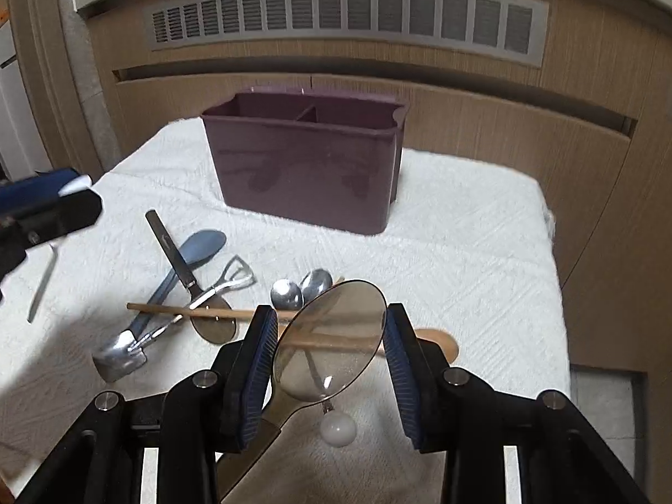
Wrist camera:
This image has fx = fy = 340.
Given the white cloth at [464, 251] and the spoon at [351, 309], return the one closer to the camera.

It's the spoon.

In the real world, how wide is the dark purple divided utensil holder at [315, 157] (centimetres)?

Looks like 12.8cm.

What distance separates the spoon at [351, 309] from the white cloth at [464, 251] (centimetres)?

Around 19.8cm.

